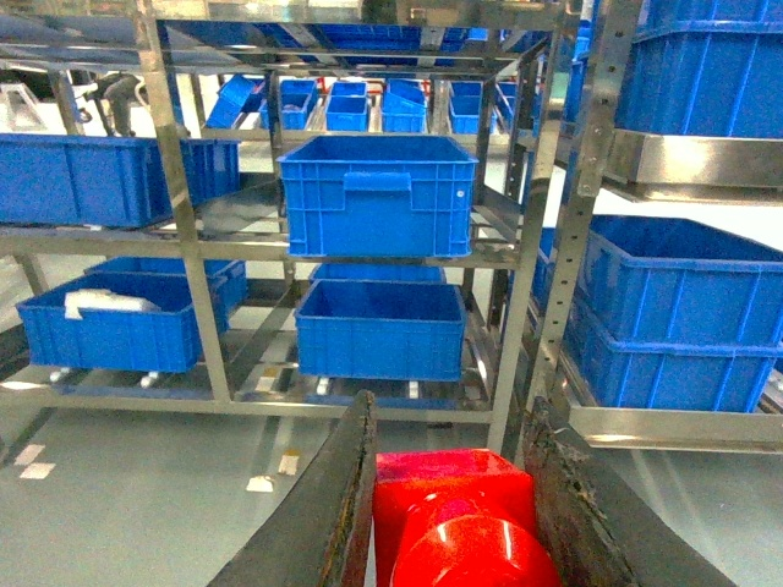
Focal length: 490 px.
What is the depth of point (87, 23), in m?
0.86
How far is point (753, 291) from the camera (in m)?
0.90
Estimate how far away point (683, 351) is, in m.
0.95
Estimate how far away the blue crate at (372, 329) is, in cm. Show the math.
True span ≈ 40.3 cm
Edge pixels: (297, 326), (463, 333)
Span in the image = √((463 − 297)² + (333 − 326)²) = 166 px
Distance = focal length × true span / span in the image = 490 × 40.3 / 166 = 119.0 cm
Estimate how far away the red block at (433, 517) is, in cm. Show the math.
True span ≈ 2.5 cm
Edge pixels: (374, 517), (535, 517)
Span in the image = 535 − 374 = 161 px
Distance = focal length × true span / span in the image = 490 × 2.5 / 161 = 7.6 cm
